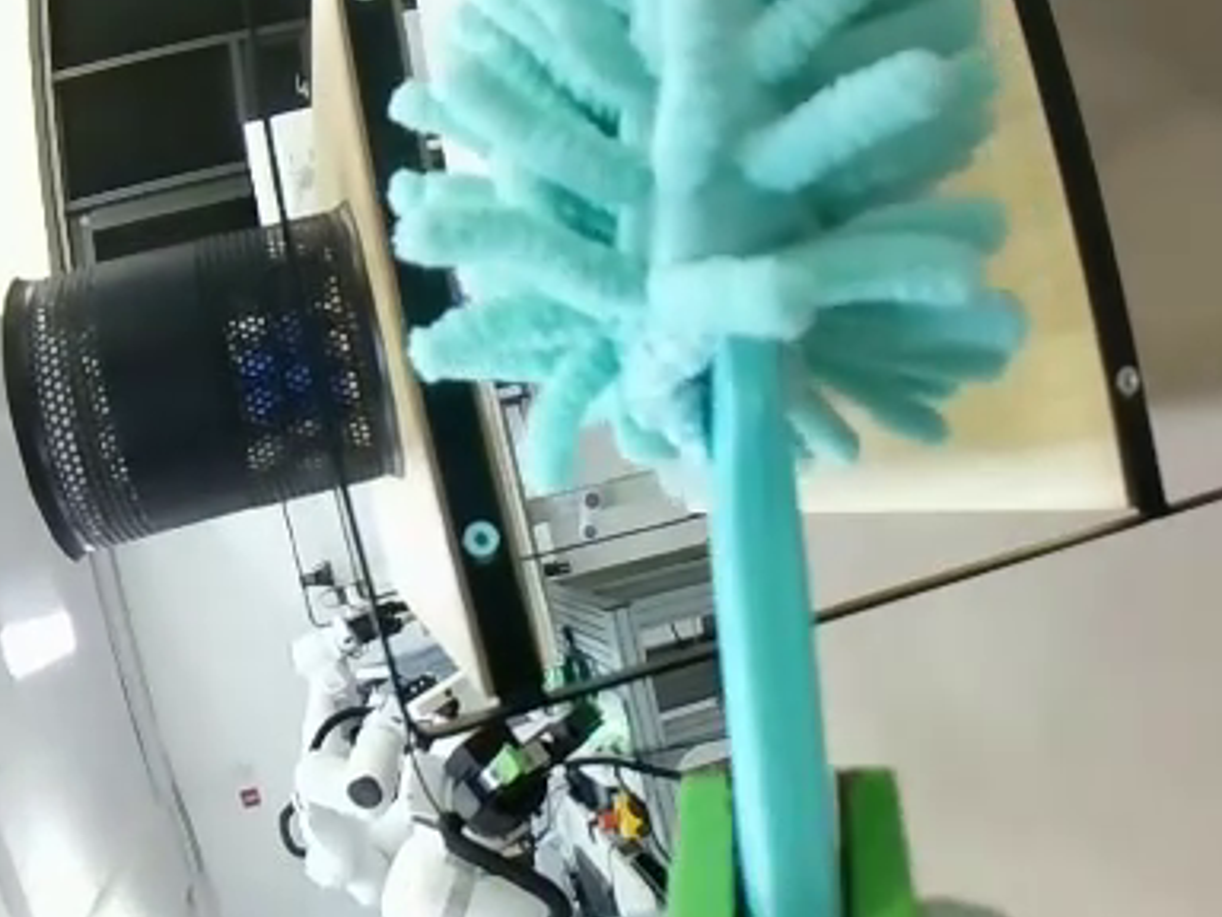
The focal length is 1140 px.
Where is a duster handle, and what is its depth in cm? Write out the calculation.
Position in the image: (768, 603)
Edges: (734, 798), (836, 789)
Size in pixels = √((836 − 734)² + (798 − 789)²) = 102 px
True size ≈ 1.2 cm
Depth = focal length × true size / size in pixels = 1140 × 1.2 / 102 = 13.4 cm
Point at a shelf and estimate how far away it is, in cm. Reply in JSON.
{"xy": [1207, 189], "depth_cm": 44.3}
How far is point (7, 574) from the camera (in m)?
3.844
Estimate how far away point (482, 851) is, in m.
0.965
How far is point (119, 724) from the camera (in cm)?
489.4
